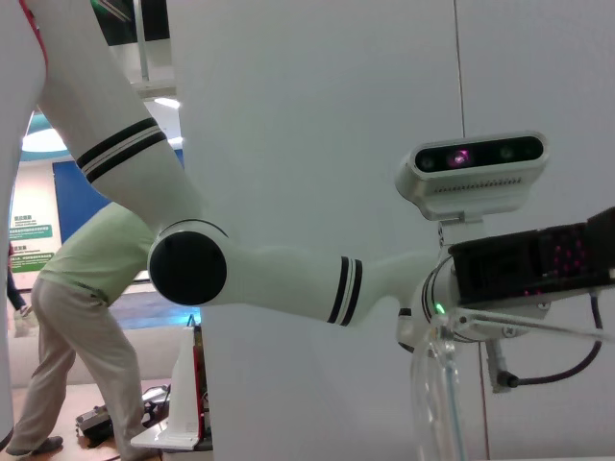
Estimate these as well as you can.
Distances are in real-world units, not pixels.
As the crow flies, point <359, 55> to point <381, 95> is 5.9 cm.
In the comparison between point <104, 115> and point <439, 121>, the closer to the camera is point <104, 115>.
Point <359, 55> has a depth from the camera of 75.1 cm.
